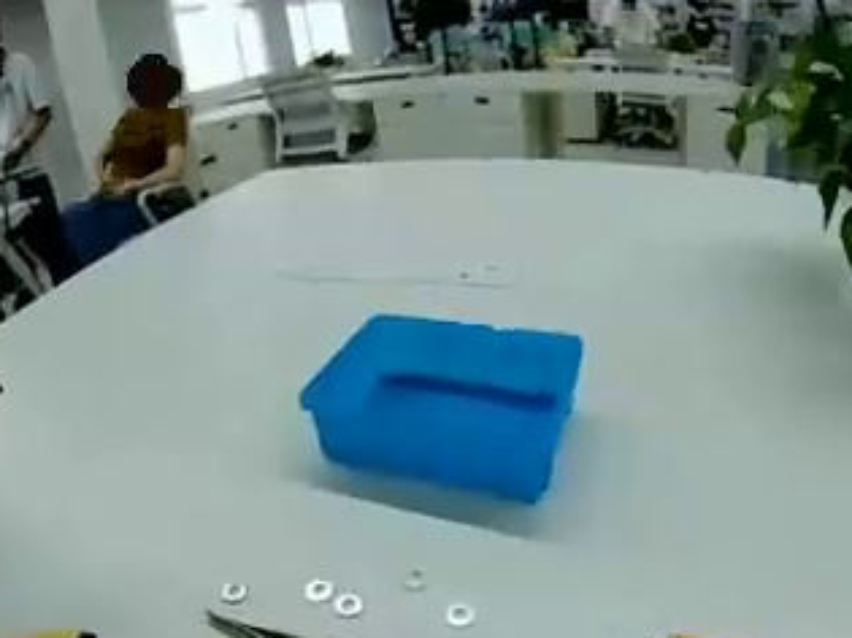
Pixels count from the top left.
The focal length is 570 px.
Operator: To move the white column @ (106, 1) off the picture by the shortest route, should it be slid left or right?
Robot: left
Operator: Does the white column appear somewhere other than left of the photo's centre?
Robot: no
